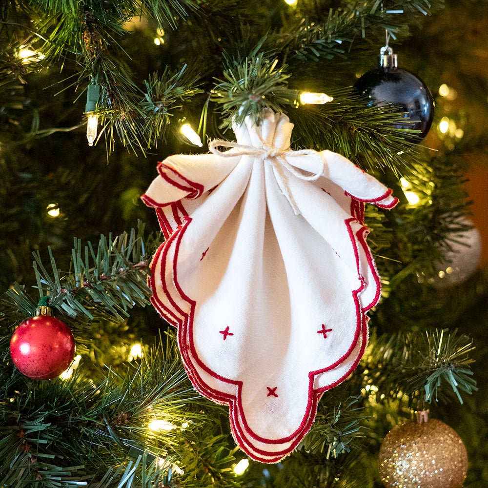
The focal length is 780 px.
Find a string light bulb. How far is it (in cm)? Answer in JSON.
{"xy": [91, 112], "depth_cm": 54.0}
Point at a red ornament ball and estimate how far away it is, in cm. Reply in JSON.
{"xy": [42, 347], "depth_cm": 49.7}
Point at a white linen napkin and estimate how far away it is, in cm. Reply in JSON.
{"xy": [266, 277], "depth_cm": 54.7}
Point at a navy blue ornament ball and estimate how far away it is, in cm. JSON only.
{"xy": [399, 93], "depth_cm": 57.6}
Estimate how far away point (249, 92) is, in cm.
48.3
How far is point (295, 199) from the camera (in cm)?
52.6
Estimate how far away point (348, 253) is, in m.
0.524
